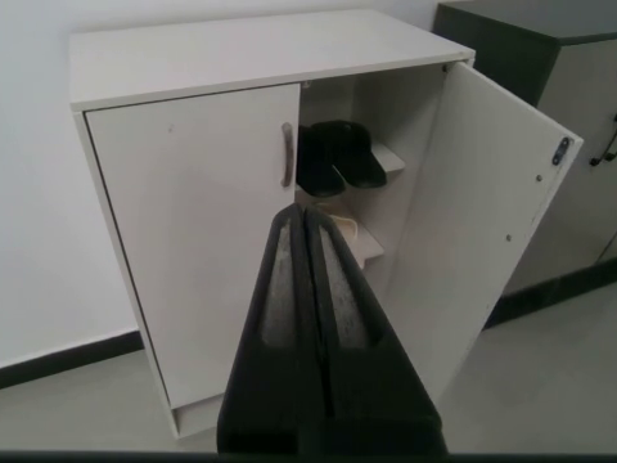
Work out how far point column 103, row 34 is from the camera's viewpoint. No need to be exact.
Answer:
22 inches
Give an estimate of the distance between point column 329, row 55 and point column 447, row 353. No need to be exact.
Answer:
21 inches
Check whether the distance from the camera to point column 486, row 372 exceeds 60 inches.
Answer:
no
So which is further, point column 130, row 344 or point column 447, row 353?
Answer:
point column 130, row 344
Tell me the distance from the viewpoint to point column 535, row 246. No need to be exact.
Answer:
38 inches
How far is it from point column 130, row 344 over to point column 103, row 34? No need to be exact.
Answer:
28 inches
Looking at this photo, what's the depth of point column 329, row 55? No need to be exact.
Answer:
20 inches
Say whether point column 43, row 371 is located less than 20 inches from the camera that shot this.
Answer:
no
